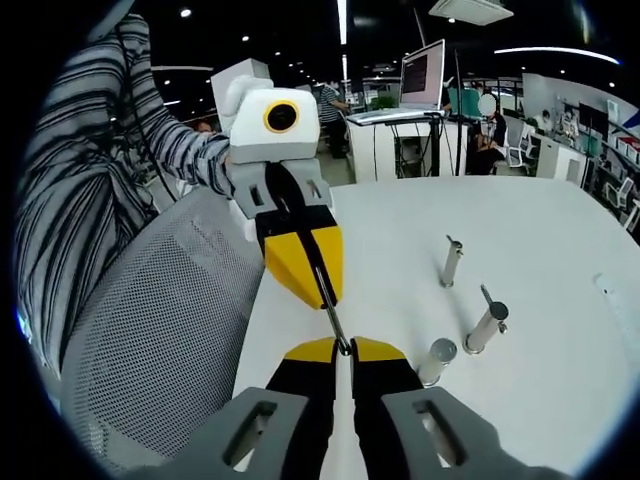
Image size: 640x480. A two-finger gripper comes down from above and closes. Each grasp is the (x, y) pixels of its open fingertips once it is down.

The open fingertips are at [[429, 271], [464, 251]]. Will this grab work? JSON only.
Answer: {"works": true}

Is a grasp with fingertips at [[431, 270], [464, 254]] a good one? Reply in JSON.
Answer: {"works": true}

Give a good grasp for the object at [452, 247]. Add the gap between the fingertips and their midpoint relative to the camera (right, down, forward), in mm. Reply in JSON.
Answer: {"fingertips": [[434, 270], [464, 256]], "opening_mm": 48, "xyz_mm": [135, 22, 217]}

